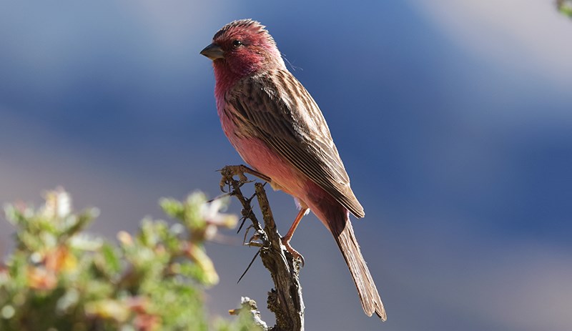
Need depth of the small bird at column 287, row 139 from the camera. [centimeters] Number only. 41.7
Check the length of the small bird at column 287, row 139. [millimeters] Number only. 142
